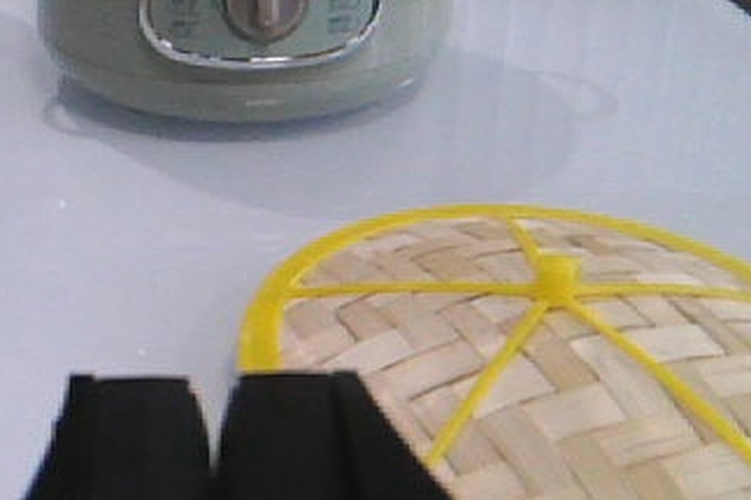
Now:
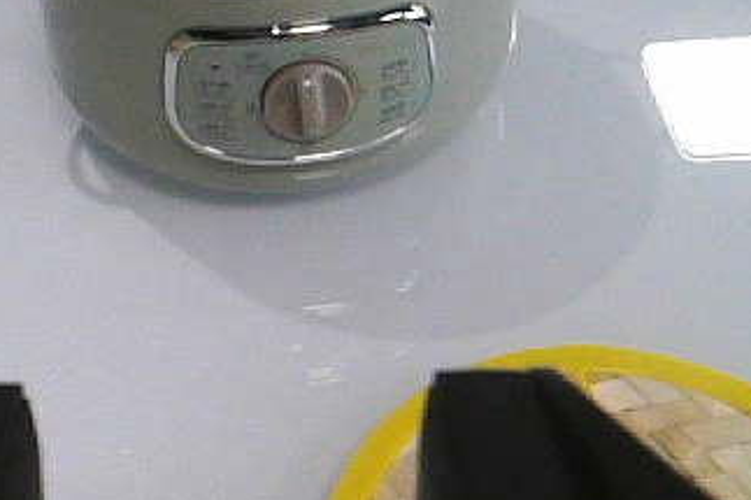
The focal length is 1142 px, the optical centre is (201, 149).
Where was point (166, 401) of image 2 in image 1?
[116, 245]
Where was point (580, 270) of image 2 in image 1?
[506, 185]
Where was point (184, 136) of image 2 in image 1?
[154, 38]
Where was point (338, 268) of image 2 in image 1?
[285, 177]
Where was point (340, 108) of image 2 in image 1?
[293, 6]
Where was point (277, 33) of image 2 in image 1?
out of view
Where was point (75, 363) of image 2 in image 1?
[33, 221]
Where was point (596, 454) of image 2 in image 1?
on the gripper
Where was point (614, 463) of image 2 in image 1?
on the gripper
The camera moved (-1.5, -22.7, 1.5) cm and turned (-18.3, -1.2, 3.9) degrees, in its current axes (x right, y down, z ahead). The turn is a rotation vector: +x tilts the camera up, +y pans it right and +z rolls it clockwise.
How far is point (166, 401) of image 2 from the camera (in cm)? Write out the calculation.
Match in image 1: (116, 245)
Lens distortion: small
Without the rotation = (116, 245) rotated by (18.3, 1.2, -3.9) degrees = (133, -120)
Shift in y = -120 - 401 = -521 px
Pixels from centre = -120 - 149 = -269 px
Depth = (focal length * move down - pixels from centre * move ahead) / shift = (1142 * (-22.7) - (-269) * 1.5) / (-521) = (-25923.4 - (-403.5)) / (-521) = -25519.9 / (-521) = 49.0 cm
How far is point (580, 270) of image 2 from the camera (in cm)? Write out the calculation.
Match in image 1: (506, 185)
Lens distortion: small
Without the rotation = (506, 185) rotated by (18.3, 1.2, -3.9) degrees = (535, -213)
Shift in y = -213 - 270 = -483 px
Pixels from centre = -213 - 149 = -362 px
Depth = (focal length * move down - pixels from centre * move ahead) / shift = (1142 * (-22.7) - (-362) * 1.5) / (-483) = (-25923.4 - (-543)) / (-483) = -25380.4 / (-483) = 52.5 cm
